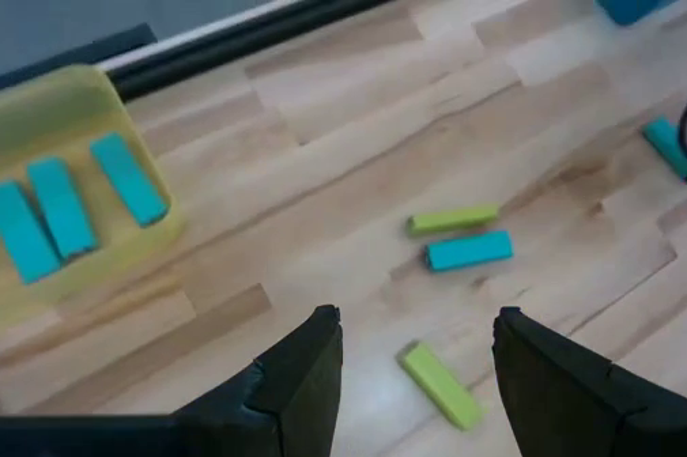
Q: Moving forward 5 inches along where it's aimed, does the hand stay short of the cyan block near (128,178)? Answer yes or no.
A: Yes.
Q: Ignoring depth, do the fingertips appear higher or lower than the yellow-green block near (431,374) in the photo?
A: Higher.
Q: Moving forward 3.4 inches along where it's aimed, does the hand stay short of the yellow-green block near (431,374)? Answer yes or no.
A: Yes.
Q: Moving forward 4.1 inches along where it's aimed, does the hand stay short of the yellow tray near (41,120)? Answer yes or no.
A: Yes.
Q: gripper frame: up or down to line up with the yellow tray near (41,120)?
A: Up.
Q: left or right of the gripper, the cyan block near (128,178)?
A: Left.
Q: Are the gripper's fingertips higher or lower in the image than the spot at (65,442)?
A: Higher.
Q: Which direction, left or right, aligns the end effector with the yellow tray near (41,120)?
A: Left.
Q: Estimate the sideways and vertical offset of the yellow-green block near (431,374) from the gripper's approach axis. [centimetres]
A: Right by 3 centimetres, down by 16 centimetres.
